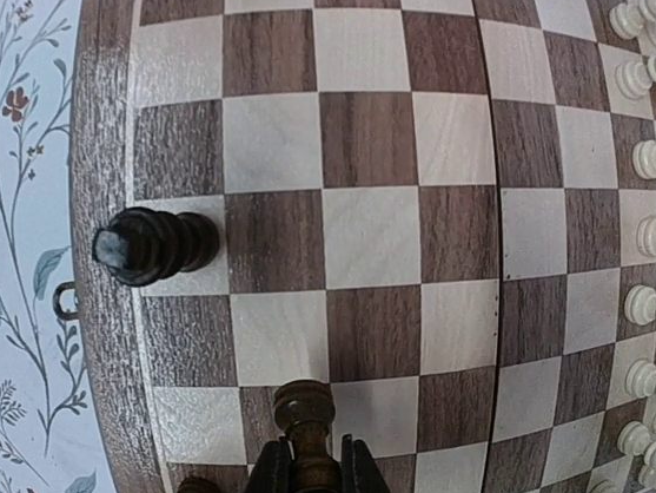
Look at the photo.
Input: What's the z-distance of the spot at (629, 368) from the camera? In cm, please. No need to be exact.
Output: 13 cm
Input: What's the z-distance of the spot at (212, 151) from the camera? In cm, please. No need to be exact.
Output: 12 cm
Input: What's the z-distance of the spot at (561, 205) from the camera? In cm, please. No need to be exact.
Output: 13 cm
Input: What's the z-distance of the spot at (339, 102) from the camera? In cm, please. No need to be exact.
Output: 12 cm
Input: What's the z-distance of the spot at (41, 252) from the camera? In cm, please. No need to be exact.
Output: 14 cm
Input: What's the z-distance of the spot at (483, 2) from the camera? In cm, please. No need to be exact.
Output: 12 cm
